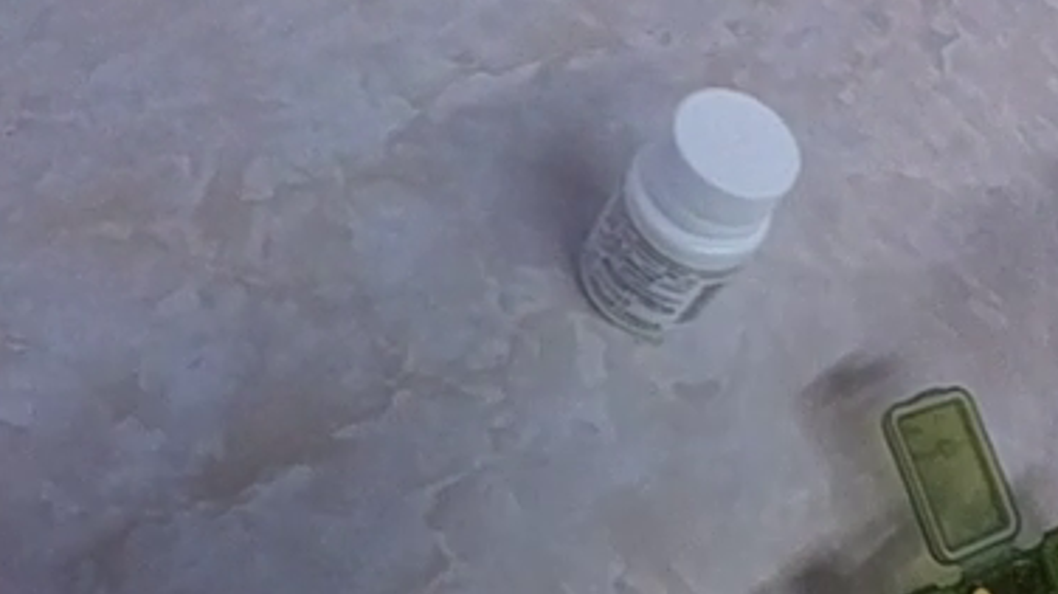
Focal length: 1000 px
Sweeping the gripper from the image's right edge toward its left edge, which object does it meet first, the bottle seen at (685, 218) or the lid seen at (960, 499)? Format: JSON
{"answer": "the lid"}

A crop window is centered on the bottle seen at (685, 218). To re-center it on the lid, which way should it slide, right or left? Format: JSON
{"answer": "right"}

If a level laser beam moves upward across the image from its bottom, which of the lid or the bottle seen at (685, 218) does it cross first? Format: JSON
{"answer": "the lid"}

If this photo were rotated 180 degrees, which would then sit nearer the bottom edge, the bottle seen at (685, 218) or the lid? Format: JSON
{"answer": "the bottle"}

